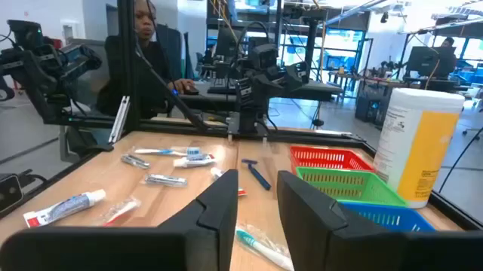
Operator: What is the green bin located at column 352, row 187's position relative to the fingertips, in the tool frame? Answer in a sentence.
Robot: I'd say 20 centimeters right, 20 centimeters down and 31 centimeters forward.
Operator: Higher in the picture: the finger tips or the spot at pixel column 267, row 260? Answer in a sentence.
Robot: The finger tips are higher in the picture.
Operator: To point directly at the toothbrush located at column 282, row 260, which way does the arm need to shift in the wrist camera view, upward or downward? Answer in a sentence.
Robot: It's down.
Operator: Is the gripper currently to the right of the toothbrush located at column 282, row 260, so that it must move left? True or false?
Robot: False
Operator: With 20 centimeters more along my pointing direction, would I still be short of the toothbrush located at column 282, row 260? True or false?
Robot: False
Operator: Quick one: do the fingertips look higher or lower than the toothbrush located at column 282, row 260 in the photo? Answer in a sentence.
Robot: The fingertips are higher in the photo.
